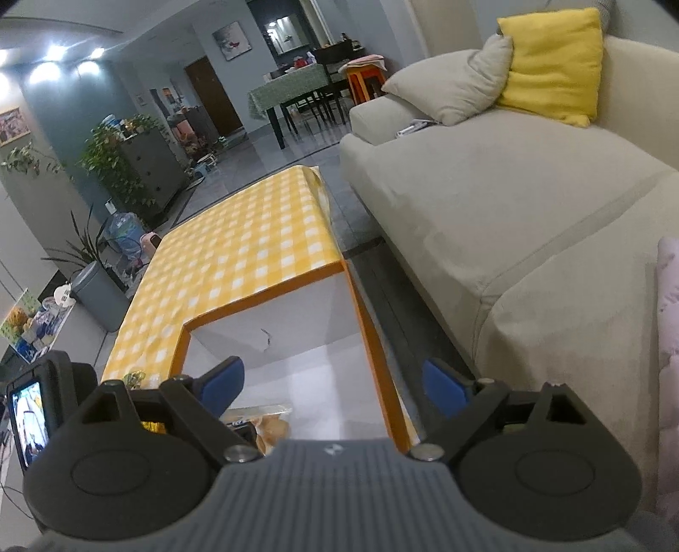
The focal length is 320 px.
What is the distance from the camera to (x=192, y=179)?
3.804 metres

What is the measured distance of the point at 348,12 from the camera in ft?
7.624

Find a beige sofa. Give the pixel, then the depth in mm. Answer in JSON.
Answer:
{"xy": [509, 191], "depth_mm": 495}

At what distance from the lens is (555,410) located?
2.84 inches

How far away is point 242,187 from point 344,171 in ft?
5.611

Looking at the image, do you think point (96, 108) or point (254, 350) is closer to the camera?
point (254, 350)

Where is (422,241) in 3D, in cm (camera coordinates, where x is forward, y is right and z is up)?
(58.8, 16.7, 8.3)

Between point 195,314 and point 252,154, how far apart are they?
3453 millimetres

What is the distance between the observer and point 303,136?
3.228 m

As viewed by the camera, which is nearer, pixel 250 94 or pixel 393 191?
pixel 393 191

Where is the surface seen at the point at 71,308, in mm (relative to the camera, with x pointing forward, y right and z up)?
(1394, -1546, -136)

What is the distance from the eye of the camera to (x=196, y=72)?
405.6cm

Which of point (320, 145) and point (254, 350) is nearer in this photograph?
point (254, 350)

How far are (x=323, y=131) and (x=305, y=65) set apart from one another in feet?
2.565

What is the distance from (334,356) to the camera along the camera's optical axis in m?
0.384

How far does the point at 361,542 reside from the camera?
0.035 metres

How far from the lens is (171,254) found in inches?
35.12

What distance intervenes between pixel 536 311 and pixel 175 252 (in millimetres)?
933
